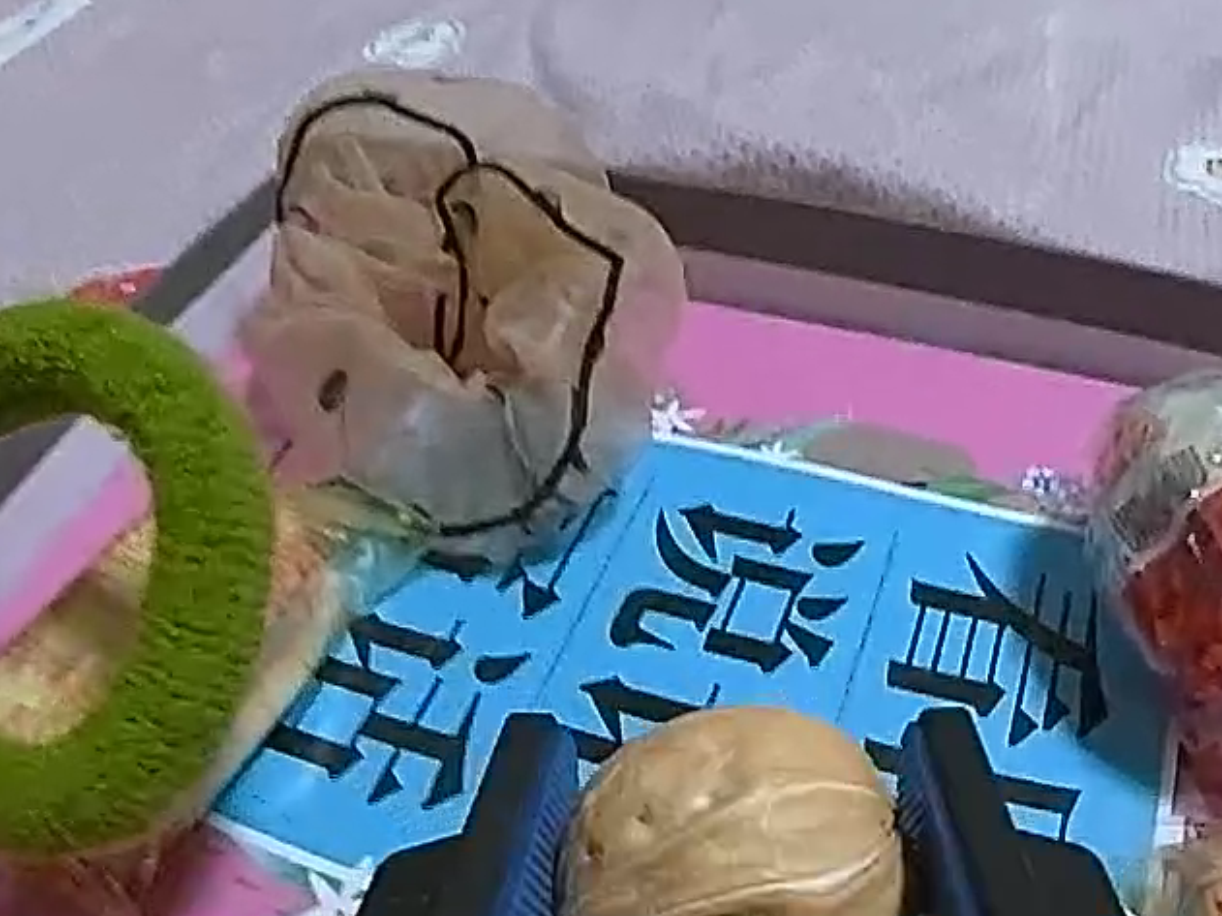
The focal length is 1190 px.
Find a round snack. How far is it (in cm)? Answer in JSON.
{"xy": [729, 874], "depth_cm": 9.5}
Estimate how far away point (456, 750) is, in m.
0.192
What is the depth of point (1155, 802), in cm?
18.6
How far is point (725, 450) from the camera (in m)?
0.248
